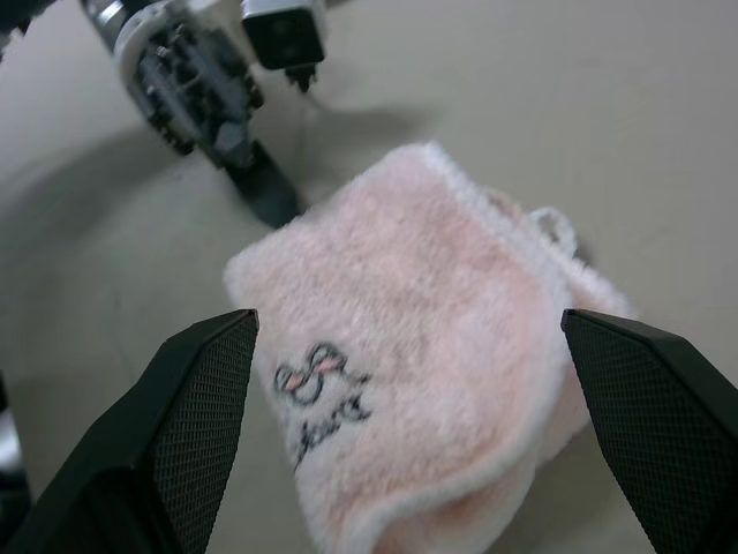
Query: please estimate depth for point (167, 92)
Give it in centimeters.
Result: 23.7 centimeters.
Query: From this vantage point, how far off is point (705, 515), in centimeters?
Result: 6.2 centimeters.
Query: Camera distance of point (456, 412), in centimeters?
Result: 14.8 centimeters.
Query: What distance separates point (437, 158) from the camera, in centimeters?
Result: 22.2 centimeters.
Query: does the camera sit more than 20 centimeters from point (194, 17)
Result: Yes.
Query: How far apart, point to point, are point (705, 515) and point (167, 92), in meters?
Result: 0.263 meters.
